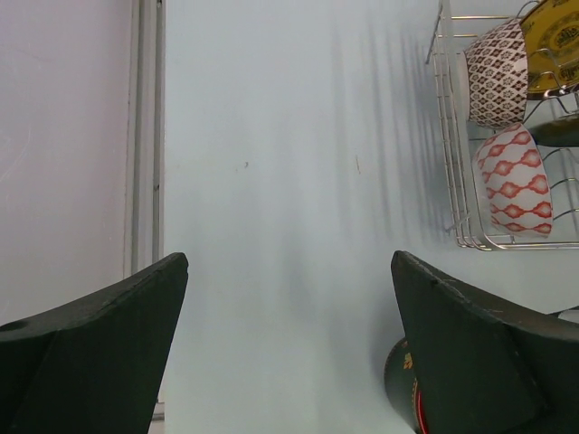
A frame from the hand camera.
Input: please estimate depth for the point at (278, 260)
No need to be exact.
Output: Maybe 16 in.
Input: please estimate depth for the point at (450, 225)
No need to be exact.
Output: Maybe 17 in.
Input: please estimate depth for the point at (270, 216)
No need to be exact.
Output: Maybe 17 in.
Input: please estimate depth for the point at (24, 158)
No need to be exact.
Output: Maybe 12 in.
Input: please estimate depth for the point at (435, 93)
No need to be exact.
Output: Maybe 18 in.
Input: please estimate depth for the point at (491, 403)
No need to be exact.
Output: Maybe 3 in.
